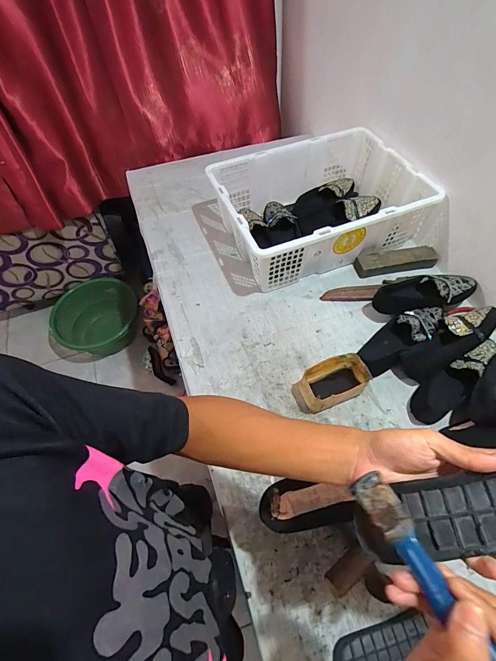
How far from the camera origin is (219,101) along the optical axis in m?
1.247

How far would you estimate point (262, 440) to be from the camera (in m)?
0.350

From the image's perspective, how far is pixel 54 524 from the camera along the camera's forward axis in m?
0.219

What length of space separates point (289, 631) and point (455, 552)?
13.98 inches

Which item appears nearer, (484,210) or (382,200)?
(484,210)

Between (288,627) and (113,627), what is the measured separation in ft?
1.213

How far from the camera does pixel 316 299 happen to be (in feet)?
2.677

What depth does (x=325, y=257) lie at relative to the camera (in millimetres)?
814

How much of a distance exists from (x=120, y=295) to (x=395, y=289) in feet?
4.672

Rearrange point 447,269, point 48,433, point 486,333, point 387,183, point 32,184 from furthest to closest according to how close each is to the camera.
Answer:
point 32,184
point 387,183
point 447,269
point 486,333
point 48,433

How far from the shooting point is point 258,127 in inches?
51.44

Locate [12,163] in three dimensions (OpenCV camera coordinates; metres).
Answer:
(-0.823, -0.583, 1.162)

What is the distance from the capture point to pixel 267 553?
0.533 meters

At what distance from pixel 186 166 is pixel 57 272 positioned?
858 mm

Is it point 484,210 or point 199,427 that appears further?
point 484,210

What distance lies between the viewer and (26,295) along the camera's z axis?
1.626 m

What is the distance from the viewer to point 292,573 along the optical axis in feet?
1.700

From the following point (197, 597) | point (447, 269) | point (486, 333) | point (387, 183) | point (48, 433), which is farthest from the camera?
point (387, 183)

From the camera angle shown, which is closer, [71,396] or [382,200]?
[71,396]

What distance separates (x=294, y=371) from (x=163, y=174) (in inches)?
33.58

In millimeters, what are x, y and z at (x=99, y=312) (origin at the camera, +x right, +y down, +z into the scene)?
(-790, -96, 1770)

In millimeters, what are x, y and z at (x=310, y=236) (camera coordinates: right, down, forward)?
(132, -198, 702)

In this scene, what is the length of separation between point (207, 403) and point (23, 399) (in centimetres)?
18.9
